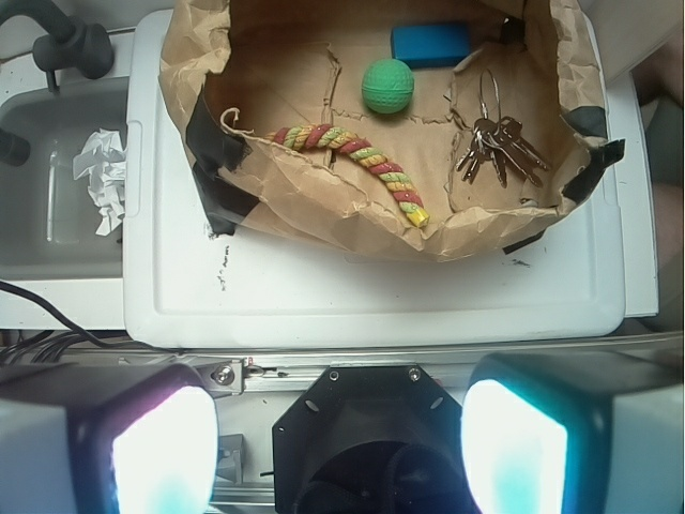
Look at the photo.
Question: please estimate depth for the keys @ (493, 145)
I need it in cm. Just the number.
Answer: 27.9

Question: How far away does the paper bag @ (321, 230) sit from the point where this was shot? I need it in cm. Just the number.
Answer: 18.6

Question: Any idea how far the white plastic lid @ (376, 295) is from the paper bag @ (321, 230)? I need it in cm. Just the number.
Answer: 11.6

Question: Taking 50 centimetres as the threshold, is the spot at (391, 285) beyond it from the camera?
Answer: no

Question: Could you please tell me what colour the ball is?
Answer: Green

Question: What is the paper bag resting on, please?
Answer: A white plastic surface

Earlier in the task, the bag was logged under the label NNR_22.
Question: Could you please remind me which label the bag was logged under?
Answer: NNR_22

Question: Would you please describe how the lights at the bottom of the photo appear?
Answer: They are very bright and overexposed, with glowing white areas tinged pink and cyan.

